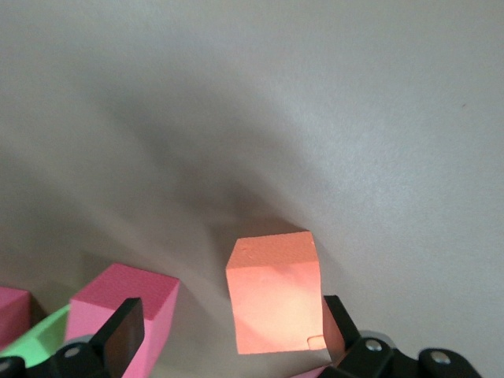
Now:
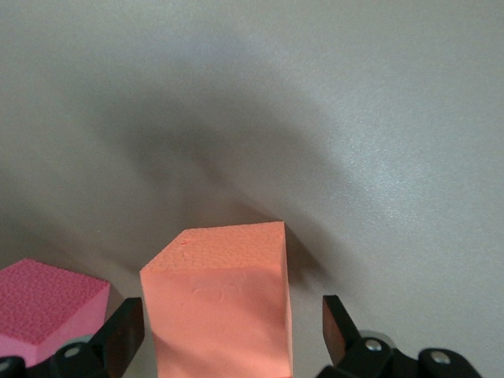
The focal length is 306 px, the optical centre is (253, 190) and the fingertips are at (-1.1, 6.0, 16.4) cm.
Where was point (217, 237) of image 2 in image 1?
[266, 244]
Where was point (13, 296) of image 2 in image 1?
[121, 289]
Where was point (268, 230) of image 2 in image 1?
[301, 238]
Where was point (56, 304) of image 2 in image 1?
[151, 294]
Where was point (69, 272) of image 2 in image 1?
[148, 272]
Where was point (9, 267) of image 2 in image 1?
[107, 269]
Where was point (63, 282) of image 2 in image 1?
[148, 279]
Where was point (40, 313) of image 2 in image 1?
[144, 300]
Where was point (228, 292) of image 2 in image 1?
[285, 281]
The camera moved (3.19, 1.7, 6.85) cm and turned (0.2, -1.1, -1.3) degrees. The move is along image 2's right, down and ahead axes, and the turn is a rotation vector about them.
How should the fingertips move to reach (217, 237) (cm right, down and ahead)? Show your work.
Same point in image 1: (266, 244)
Lens distortion: small
Without the rotation = (266, 244) rotated by (-0.2, 1.1, 1.3) degrees = (271, 246)
Disparity in x = 271 − 217 = 54 px
Pixels from centre = 271 − 253 = 18 px
Depth = (focal length × move right − pixels from centre × move ahead) / disparity = (306 × 3.19 − 18 × 6.85) / 54 = (976.14 − 123.3) / 54 = 852.84 / 54 = 15.8 cm
Right of the camera = (x − centre x) × depth / focal length = (217 − 253) × 15.8 / 306 = -1.9 cm
Down from the camera = (y − centre y) × depth / focal length = (237 − 190) × 15.8 / 306 = 2.4 cm
Offset = (right, down, depth) − fingertips = (-1.9, 2.4, 15.8) − (-1.1, 6.0, 16.4) = (-0.8, -3.6, -0.6) cm
Between the fingers? no
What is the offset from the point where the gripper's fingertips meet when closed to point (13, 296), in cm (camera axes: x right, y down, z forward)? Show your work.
Same point in image 1: (121, 289)
Lens distortion: small
Without the rotation = (121, 289) rotated by (-0.2, 1.1, 1.3) degrees = (126, 286)
Disparity in x = 126 − 13 = 113 px
Pixels from centre = 126 − 253 = -127 px
Depth = (focal length × move right − pixels from centre × move ahead) / disparity = (306 × 3.19 − (-127) × 6.85) / 113 = (976.14 − (-869.95)) / 113 = 1846.09 / 113 = 16.3 cm
Right of the camera ≈ -12.9 cm
Down from the camera ≈ 5.8 cm
Offset = (right, down, depth) − fingertips = (-12.9, 5.8, 16.3) − (-1.1, 6.0, 16.4) = (-11.8, -0.2, -0.1) cm
Between the fingers? no
